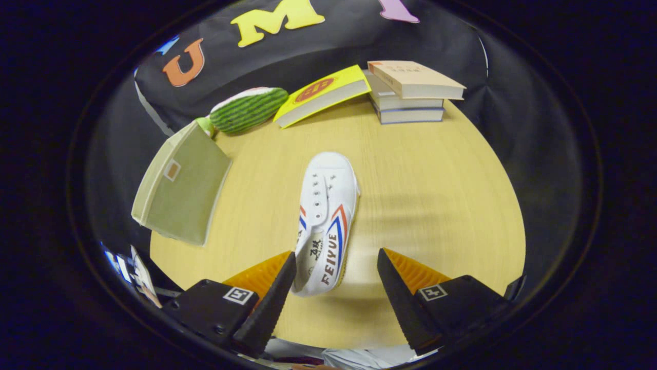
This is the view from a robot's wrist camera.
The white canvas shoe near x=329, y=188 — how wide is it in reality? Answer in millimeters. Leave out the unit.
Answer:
64
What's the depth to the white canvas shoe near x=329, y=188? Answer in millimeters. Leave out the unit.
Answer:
221
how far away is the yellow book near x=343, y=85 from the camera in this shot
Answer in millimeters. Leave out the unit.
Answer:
291
